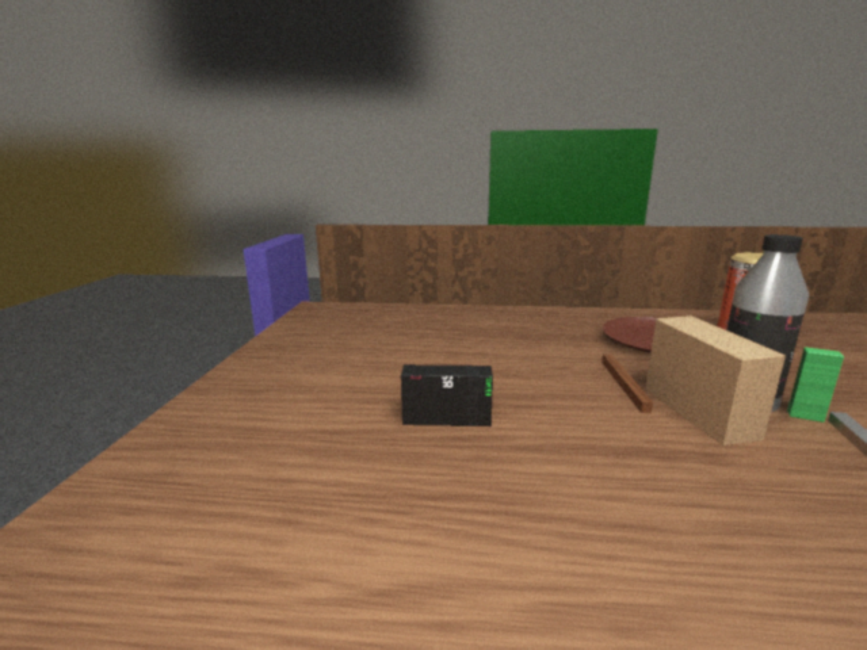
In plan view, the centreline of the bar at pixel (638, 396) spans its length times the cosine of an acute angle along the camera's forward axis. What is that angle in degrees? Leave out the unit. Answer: 2
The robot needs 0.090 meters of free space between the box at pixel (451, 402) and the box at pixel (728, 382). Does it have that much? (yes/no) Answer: yes
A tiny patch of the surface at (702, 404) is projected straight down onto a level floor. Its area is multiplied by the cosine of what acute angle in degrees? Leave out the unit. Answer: 90
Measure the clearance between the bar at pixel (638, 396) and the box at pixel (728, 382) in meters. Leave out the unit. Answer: 0.014
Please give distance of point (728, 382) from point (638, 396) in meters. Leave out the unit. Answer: 0.091
